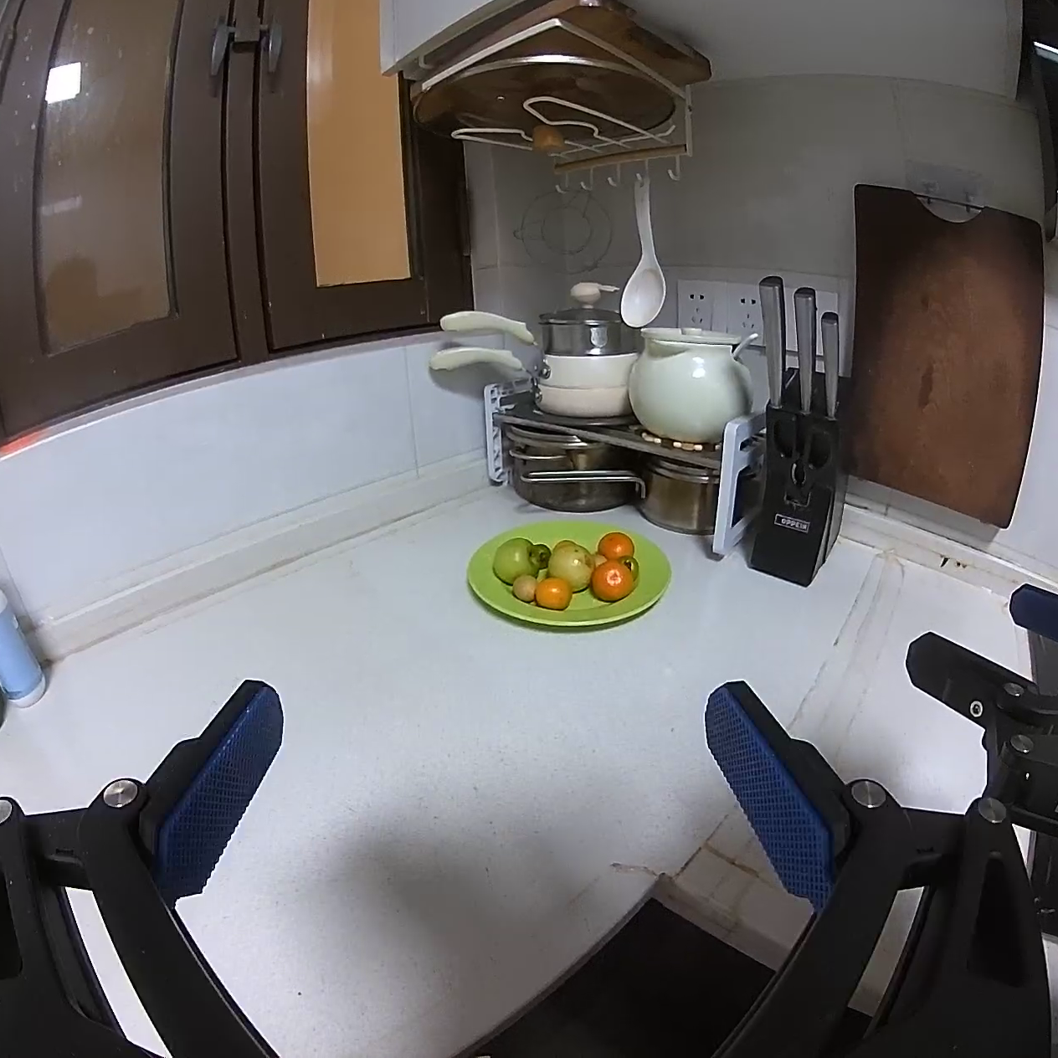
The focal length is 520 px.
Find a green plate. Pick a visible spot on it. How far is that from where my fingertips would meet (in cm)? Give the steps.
Where the fingertips would meet: at (493, 671), depth: about 13.1 cm
Green plate: at (585, 610), depth: about 49.8 cm
Ahead = object depth - fingertip depth = 49.8 - 13.1 = 36.7 cm
Right of the fingertips: about 9.0 cm
Down from the fingertips: about 3.7 cm
Distance = sqrt(ahead^2 + right^2 + down^2) = sqrt(36.7^2 + 9.0^2 + 3.7^2) = 38.0 cm
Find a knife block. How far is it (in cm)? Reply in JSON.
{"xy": [799, 516], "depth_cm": 50.1}
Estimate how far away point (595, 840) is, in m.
0.280
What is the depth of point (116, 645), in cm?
47.7
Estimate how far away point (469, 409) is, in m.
0.793
